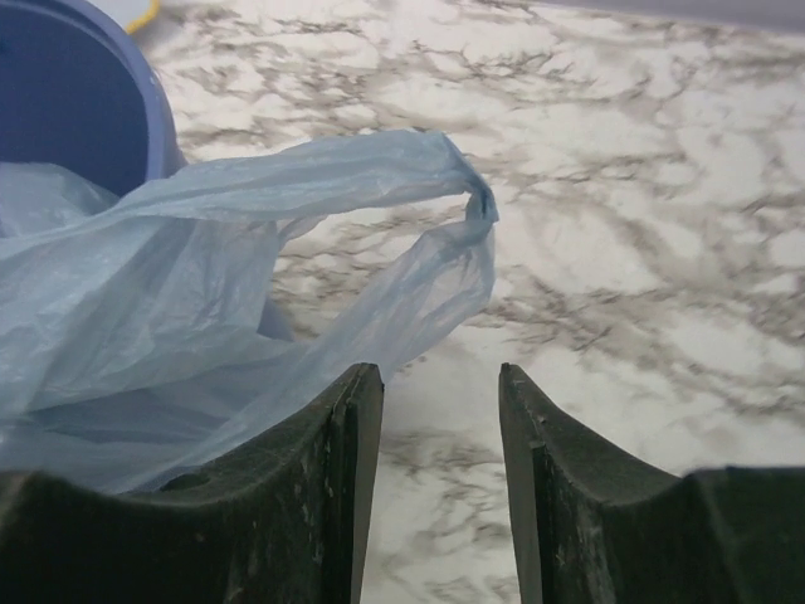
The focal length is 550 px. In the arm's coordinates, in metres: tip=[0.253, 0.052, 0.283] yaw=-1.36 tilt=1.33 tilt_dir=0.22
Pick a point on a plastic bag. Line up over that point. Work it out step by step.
Plastic bag: pixel (107, 374)
Going straight down, the gripper lands at: (469, 496)
Offset right in the picture ≈ -0.084 m
Offset up in the picture ≈ -0.002 m
Picture right, in the arm's axes = (cos(yaw), sin(yaw)) = (cos(-1.36), sin(-1.36)) = (0.209, -0.978)
Picture up, in the arm's axes = (-sin(yaw), cos(yaw)) = (0.978, 0.209)
Move = offset right × picture right + offset up × picture up = -0.084 × (0.209, -0.978) + (-0.002) × (0.978, 0.209) = (-0.020, 0.082) m
Goal = tip + move = (0.253, 0.052) + (-0.020, 0.082) = (0.233, 0.134) m
Distance to move = √((-0.020)² + 0.082²) = 0.084 m
Lined up before the move (within 0.02 m)? 0.084 ≥ 0.02, so no
